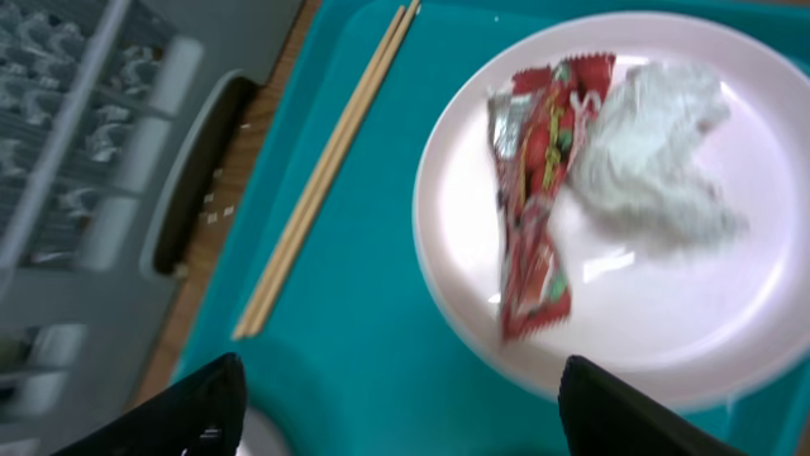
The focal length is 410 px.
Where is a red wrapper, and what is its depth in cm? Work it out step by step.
Location: (538, 190)
Edges: (504, 341), (553, 67)
Span in the image = sqrt((553 - 504)^2 + (341 - 67)^2) = 278 px
True span: about 14.1 cm
Depth = focal length * true span / span in the image = 410 * 14.1 / 278 = 20.8 cm
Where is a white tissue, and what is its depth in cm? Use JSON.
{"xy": [658, 152], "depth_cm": 19.4}
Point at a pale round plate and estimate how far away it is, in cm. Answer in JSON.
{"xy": [709, 317], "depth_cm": 17.8}
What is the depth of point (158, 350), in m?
0.297
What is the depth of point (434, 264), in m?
0.216
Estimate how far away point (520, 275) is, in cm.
19.6
